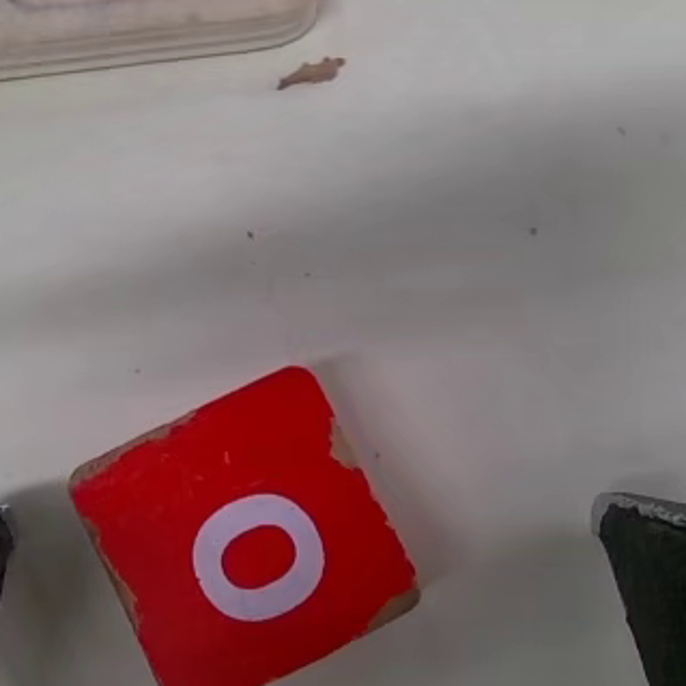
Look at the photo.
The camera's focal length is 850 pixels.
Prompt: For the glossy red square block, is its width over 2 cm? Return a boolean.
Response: true

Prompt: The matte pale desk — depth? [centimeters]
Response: 11.6

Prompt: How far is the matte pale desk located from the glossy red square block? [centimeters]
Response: 6.7

